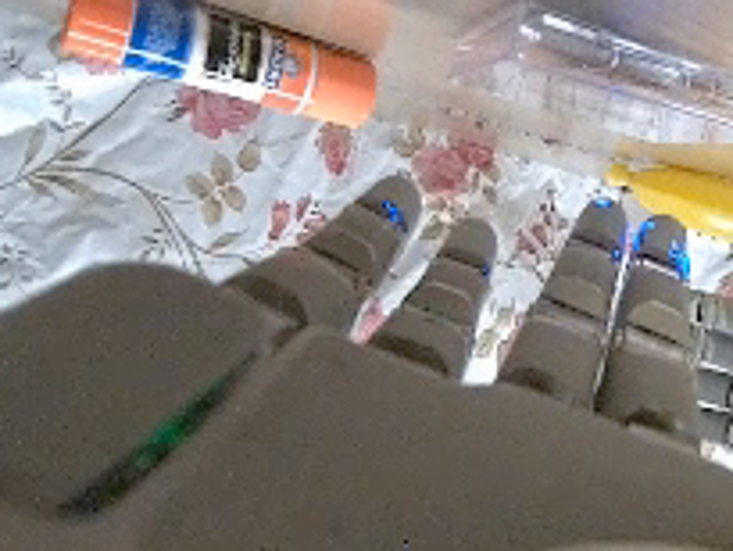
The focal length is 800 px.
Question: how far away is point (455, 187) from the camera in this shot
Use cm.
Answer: 79.2 cm

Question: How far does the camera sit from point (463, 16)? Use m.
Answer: 0.200 m

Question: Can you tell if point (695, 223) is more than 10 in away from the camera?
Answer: yes

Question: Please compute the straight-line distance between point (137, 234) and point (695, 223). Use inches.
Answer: 16.6 in

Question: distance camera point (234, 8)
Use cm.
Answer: 30.5 cm

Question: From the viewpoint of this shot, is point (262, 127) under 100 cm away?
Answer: yes

